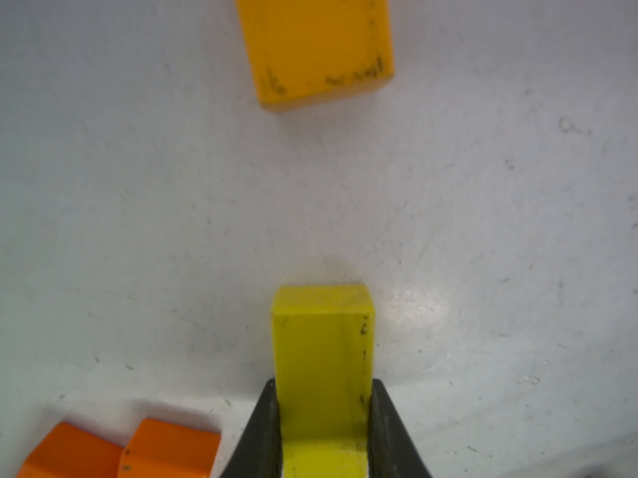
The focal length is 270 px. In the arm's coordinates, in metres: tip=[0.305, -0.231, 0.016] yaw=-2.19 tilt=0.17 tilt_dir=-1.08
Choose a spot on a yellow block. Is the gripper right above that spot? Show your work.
Yellow block: at (321, 316)
Where the gripper would land: (321, 392)
Error right in the image ≈ -0.001 m
Error up in the image ≈ 0.037 m
Image right, in the arm's axes = (cos(yaw), sin(yaw)) = (cos(-2.19), sin(-2.19)) = (-0.580, -0.814)
Image up, in the arm's axes = (-sin(yaw), cos(yaw)) = (0.814, -0.580)
Move = error right × image right + error up × image up = -0.001 × (-0.580, -0.814) + 0.037 × (0.814, -0.580) = (0.031, -0.021) m
Target = tip + move = (0.305, -0.231) + (0.031, -0.021) = (0.336, -0.252) m
Length of the move = √(0.031² + (-0.021)²) = 0.037 m
Lined up (within 0.02 m)? 0.037 ≥ 0.02, so no
